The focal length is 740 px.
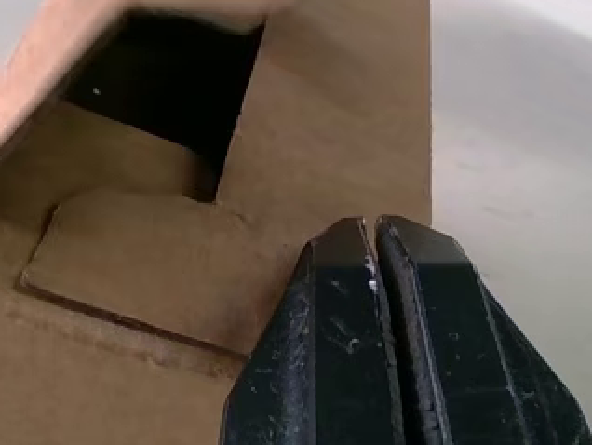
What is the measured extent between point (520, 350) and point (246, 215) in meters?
0.046

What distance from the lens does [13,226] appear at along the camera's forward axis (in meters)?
0.089

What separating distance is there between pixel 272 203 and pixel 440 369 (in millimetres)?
47

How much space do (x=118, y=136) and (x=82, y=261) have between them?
0.88 inches

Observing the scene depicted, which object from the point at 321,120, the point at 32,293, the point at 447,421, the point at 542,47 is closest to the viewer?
the point at 447,421

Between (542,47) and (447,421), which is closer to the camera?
(447,421)

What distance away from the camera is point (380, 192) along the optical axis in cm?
11.6

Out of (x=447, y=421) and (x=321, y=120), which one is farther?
(x=321, y=120)

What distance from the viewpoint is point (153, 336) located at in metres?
0.088

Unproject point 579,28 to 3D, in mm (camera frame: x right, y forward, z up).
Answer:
(121, 307, 83)

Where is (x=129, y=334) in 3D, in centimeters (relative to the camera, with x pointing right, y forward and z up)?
(-2.0, 8.7, -1.3)

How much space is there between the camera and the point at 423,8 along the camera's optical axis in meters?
0.157

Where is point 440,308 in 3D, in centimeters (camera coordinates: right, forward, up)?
(1.4, 7.0, -0.8)

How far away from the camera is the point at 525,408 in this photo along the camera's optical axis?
6.2 cm

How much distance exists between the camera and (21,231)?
0.089 metres

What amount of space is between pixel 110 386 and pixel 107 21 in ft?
0.149

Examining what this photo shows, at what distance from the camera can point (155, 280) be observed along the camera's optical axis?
91 mm

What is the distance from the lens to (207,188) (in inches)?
4.15

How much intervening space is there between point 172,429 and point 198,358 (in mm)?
18

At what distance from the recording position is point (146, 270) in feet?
0.300

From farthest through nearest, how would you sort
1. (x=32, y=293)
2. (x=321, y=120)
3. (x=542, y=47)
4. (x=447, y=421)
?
(x=542, y=47)
(x=321, y=120)
(x=32, y=293)
(x=447, y=421)
